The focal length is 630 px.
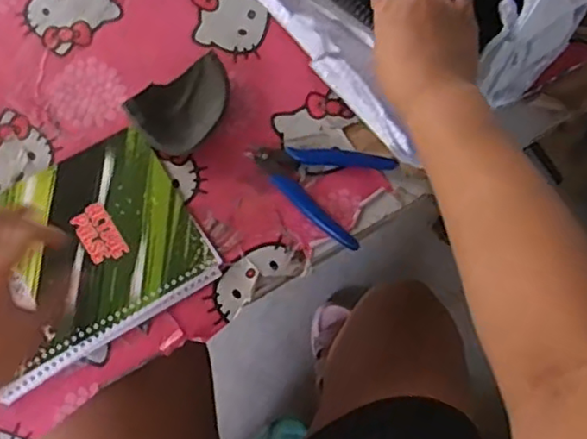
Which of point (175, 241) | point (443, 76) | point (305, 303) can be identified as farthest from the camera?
point (305, 303)

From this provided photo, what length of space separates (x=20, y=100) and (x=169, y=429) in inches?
12.75

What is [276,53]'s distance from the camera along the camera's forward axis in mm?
571

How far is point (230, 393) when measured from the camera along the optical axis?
116.3cm

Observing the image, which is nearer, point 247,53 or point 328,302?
point 247,53

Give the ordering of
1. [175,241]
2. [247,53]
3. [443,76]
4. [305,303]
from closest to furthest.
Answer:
[443,76], [175,241], [247,53], [305,303]

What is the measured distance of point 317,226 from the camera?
0.528m

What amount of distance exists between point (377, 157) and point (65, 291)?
0.921ft

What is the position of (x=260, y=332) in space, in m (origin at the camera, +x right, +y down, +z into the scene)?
(-0.064, 0.216, 1.191)

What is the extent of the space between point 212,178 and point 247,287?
0.100 meters

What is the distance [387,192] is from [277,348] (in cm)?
71.2

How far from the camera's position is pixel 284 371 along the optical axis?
1185 mm

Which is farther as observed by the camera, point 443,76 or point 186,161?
point 186,161

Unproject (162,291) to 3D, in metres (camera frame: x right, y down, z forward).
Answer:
(-0.106, 0.058, 0.504)

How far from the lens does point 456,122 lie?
1.405 ft

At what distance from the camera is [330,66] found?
531 millimetres

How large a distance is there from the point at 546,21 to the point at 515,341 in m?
0.287

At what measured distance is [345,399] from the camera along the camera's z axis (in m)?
0.630

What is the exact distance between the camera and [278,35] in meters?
0.575

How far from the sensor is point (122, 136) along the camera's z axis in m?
0.541

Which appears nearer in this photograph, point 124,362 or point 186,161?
point 124,362

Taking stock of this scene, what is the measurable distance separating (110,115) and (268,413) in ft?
2.532

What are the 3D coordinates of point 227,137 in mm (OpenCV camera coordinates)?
(-57, -71, 547)
